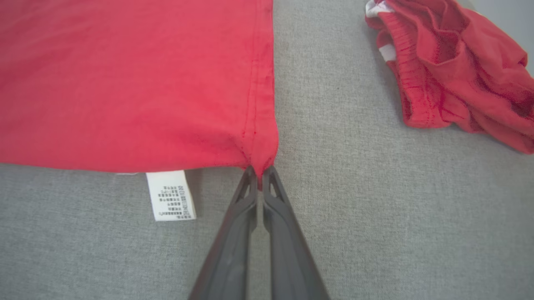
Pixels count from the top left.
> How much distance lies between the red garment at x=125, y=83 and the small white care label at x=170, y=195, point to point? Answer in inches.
4.1 inches
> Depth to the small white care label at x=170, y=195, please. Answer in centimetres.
12.2 centimetres
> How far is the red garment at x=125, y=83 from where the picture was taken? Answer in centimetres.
15.7 centimetres
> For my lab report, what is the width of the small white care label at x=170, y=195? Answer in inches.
1.0 inches
